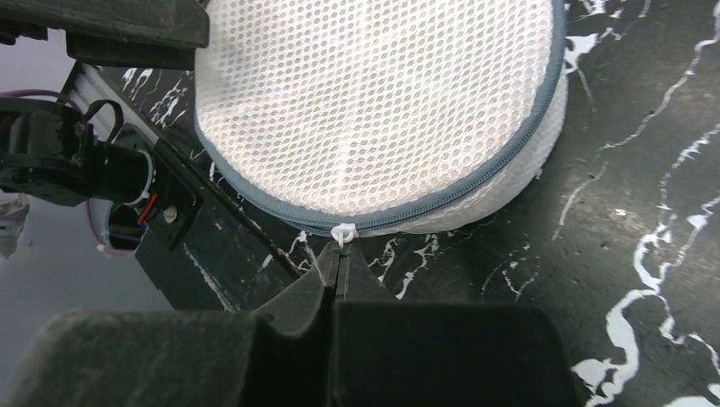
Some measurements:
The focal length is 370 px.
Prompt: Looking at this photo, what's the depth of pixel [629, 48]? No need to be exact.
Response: Close to 22 centimetres.

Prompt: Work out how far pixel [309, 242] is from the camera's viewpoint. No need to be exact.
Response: 31 centimetres, roughly.

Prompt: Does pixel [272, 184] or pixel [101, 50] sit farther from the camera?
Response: Pixel [101, 50], it's more distant.

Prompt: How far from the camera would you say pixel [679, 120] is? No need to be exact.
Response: 20 centimetres or so.

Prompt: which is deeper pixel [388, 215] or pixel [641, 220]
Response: Pixel [641, 220], I'd say.

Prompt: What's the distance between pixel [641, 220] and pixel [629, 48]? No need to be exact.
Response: About 10 centimetres apart.

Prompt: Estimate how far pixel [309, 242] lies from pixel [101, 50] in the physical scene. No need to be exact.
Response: roughly 19 centimetres

